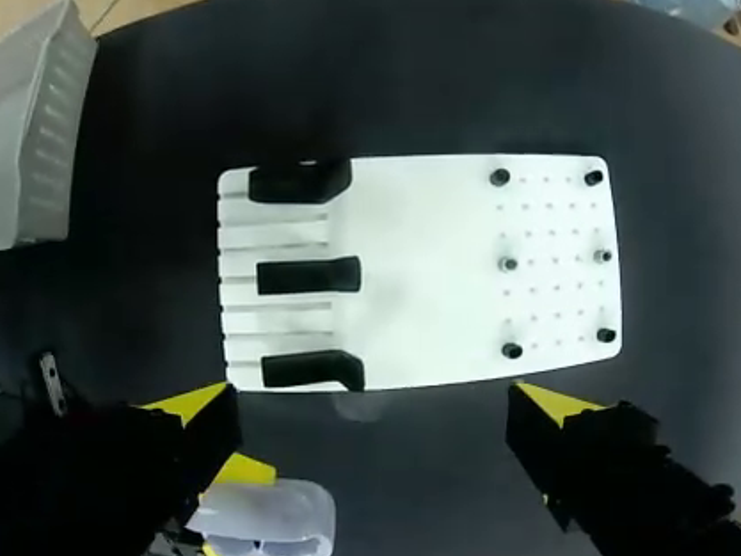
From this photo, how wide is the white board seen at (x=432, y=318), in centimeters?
Somewhere near 15.6 cm.
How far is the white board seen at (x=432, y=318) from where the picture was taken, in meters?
I'd say 0.247 m.
